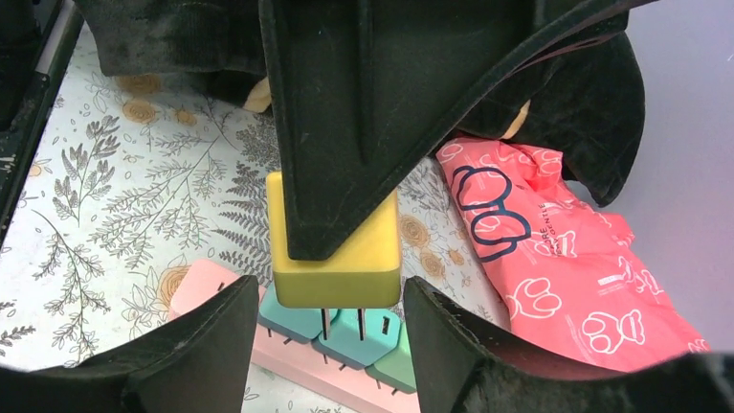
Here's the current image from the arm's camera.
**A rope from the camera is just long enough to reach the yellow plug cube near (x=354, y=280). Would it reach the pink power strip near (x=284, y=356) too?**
no

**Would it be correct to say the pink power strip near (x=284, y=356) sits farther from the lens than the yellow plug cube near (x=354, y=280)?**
yes

